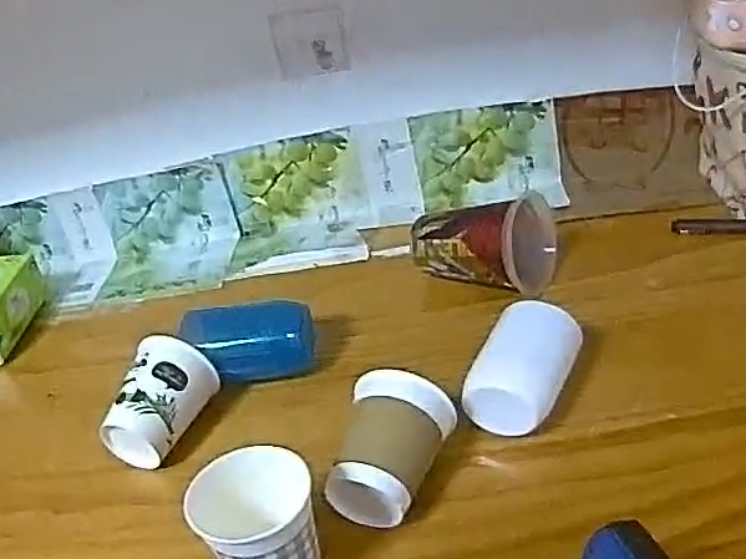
For a two-finger grasp, how wide is the leaf-print cup seen at (166, 386)?
A) 29 mm B) 59 mm C) 118 mm
B)

the depth at the plain white cup seen at (533, 347)?
A) 241 mm B) 56 mm C) 116 mm D) 499 mm
D)

Work out how long the leaf-print cup seen at (166, 386) is.
A) 102 mm B) 238 mm C) 363 mm D) 156 mm
A)

How far is the leaf-print cup seen at (166, 386) from where the picture was taken?
A) 331 mm B) 570 mm C) 192 mm
B)

